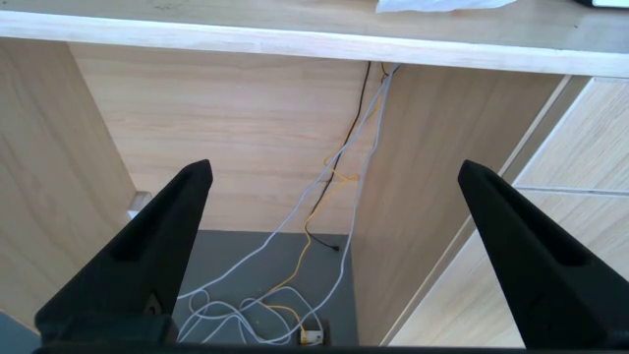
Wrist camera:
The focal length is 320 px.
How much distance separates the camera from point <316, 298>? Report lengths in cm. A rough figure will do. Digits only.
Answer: 108
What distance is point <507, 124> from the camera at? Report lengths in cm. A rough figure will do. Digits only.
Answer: 35
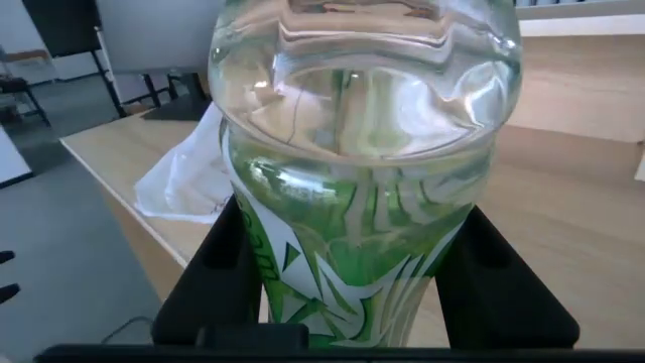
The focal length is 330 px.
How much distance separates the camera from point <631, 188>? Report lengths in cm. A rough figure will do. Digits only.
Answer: 36
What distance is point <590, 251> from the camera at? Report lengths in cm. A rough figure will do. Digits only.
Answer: 30
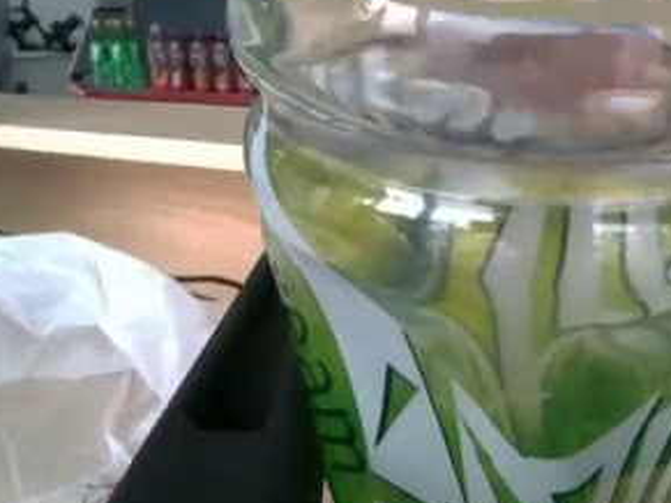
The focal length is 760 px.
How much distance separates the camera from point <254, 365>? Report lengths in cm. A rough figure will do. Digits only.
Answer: 9
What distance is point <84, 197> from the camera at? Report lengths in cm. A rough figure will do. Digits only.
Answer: 76
